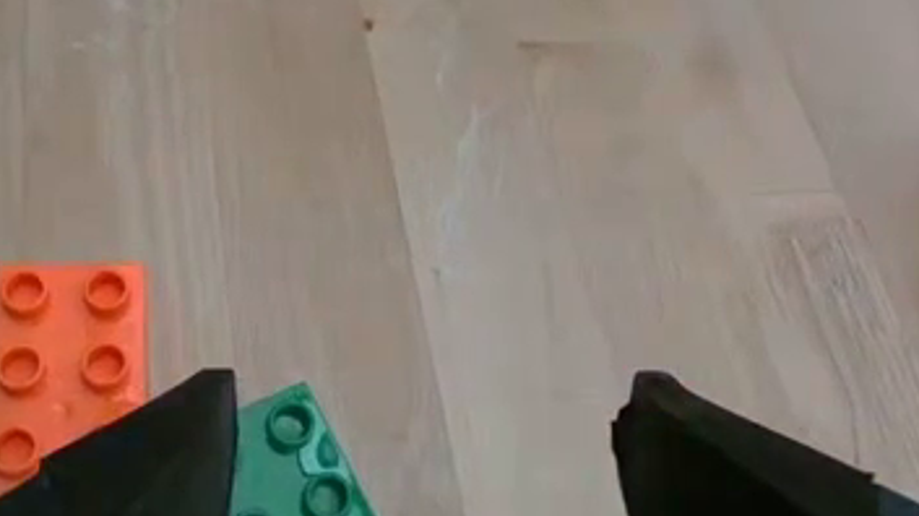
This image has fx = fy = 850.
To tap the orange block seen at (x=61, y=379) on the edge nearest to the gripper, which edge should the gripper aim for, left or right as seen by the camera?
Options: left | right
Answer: right
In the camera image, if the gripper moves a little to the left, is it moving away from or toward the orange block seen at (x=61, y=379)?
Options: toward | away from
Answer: toward
